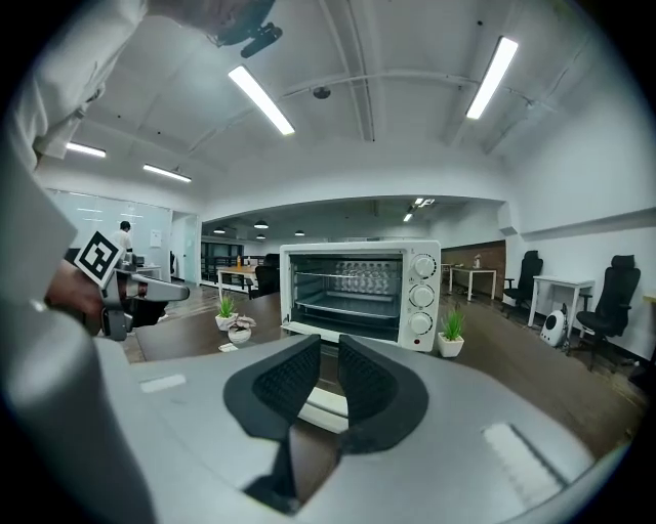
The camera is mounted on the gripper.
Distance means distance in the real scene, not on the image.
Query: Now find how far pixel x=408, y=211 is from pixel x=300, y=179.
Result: It's about 263 cm.
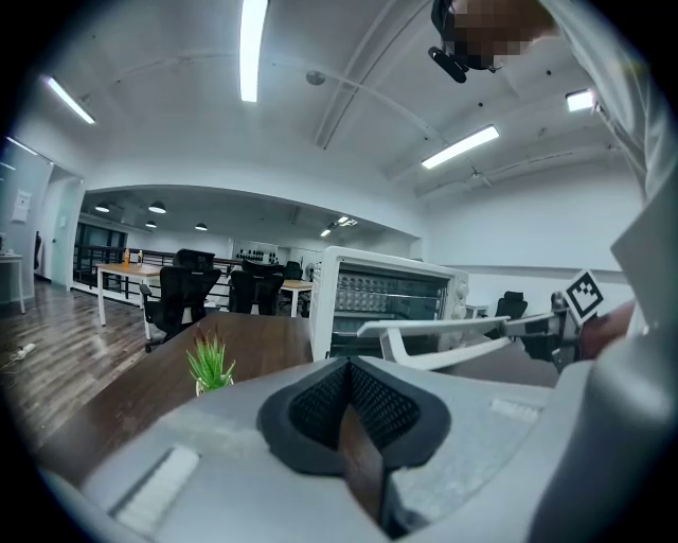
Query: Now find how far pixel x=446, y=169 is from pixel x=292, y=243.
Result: It's about 353 cm.
